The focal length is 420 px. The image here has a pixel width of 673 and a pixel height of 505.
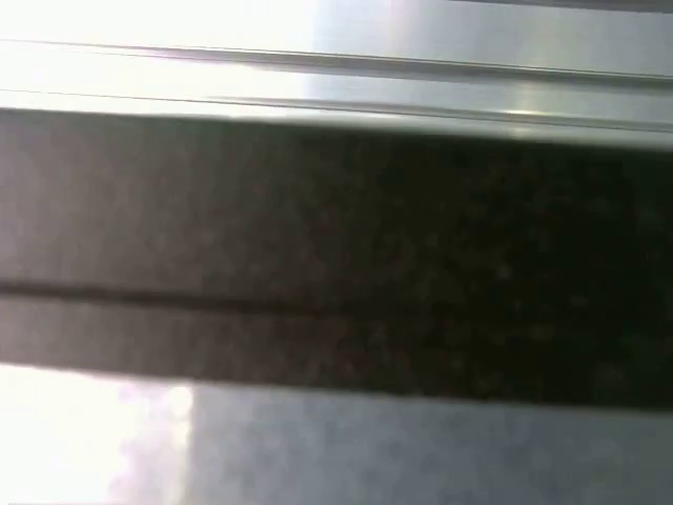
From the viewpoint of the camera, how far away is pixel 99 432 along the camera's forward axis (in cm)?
17.2

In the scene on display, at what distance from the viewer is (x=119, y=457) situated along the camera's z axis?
172mm

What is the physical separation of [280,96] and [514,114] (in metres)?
0.11

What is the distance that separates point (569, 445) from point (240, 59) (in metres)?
0.22

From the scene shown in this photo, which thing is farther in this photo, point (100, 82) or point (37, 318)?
point (100, 82)

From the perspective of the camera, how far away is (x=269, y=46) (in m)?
0.20

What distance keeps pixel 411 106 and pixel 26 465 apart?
22.9 centimetres

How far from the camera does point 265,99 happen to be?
0.20m

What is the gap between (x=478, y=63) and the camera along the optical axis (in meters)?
0.19

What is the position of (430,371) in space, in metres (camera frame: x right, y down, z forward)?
(0.039, 0.046, 0.169)

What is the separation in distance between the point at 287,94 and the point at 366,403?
14.4 cm

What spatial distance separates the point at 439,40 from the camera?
0.640 feet

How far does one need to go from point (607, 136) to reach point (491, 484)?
0.16 meters

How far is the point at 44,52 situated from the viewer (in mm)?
199

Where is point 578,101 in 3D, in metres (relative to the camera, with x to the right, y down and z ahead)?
(0.114, -0.073, 0.193)

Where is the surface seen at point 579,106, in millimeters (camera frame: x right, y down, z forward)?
(114, -71, 192)

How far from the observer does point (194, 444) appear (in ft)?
0.56

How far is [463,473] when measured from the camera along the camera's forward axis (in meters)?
0.17

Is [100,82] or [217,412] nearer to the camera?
[217,412]

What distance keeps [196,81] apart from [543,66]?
16.4 cm

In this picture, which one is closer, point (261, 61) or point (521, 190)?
point (521, 190)
